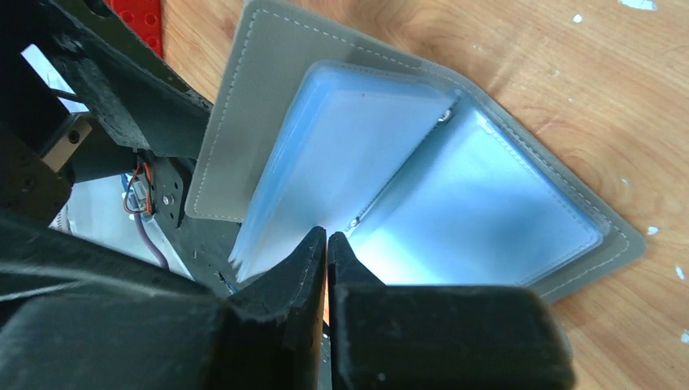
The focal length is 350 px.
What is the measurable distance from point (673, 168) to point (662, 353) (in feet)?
0.200

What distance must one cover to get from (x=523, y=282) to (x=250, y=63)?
0.120 m

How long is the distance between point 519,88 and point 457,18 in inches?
1.36

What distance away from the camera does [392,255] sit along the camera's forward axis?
0.162m

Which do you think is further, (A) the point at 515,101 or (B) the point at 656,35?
(A) the point at 515,101

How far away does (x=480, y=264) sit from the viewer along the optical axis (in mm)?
136

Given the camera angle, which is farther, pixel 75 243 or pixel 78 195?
pixel 78 195

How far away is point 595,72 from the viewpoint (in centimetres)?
10.4

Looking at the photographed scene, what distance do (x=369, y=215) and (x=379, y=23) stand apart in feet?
0.278

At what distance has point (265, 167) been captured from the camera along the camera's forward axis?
0.429 ft

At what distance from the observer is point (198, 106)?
0.133 m

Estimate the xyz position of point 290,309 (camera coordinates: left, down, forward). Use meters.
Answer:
(0.010, 0.023, 0.068)

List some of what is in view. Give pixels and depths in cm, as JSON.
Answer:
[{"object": "red block", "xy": [138, 16], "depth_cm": 25.2}]

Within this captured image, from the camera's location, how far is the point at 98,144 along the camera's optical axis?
30.1 centimetres

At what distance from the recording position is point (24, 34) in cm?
11.9

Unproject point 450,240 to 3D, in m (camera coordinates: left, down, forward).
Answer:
(-0.044, 0.019, 0.141)

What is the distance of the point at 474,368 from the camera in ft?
0.096

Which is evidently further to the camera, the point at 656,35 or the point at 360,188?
the point at 360,188
